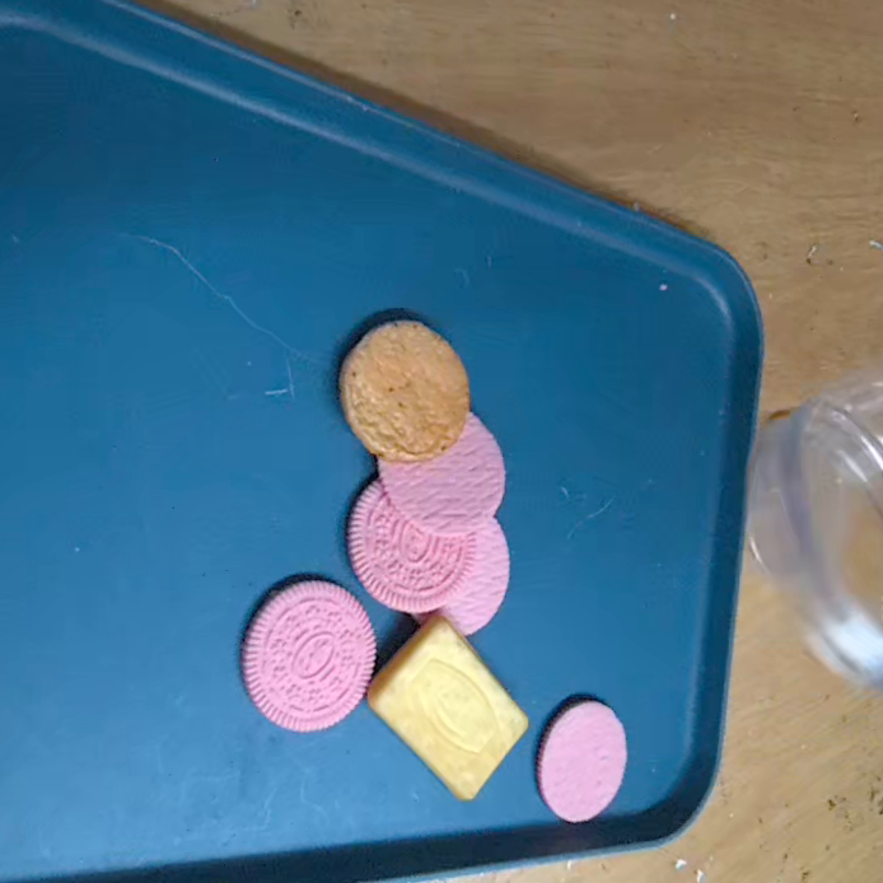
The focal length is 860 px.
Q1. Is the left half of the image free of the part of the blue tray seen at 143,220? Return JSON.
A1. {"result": "no"}

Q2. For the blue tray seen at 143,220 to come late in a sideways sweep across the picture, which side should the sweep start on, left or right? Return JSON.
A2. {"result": "right"}

